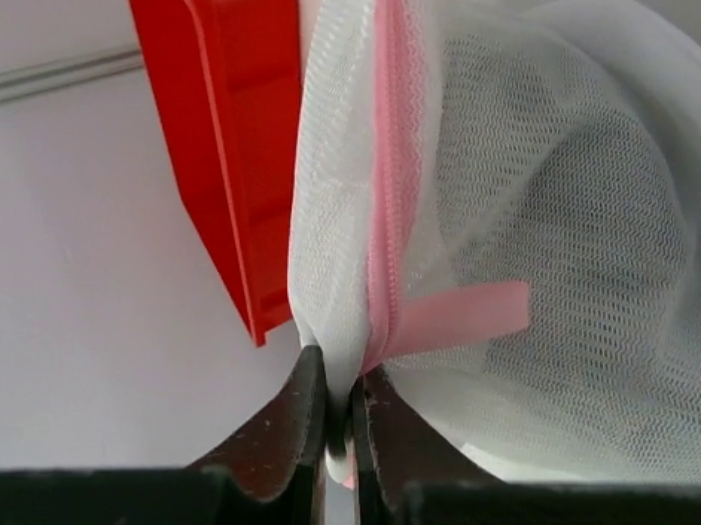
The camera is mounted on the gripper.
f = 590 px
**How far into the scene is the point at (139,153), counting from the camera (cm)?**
84.2 cm

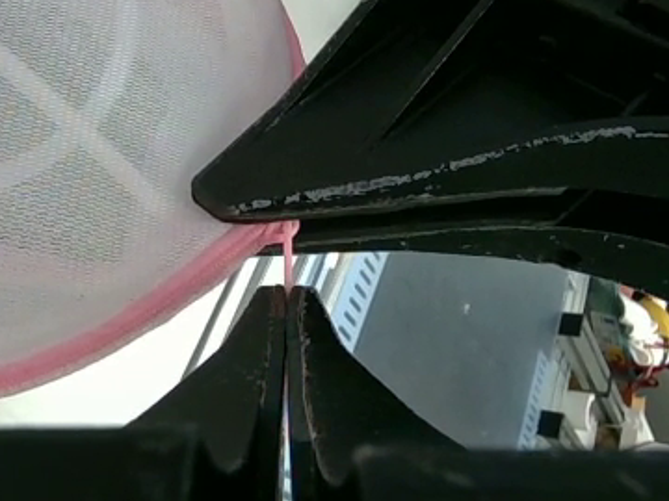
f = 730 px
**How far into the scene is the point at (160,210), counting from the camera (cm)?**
14.3 cm

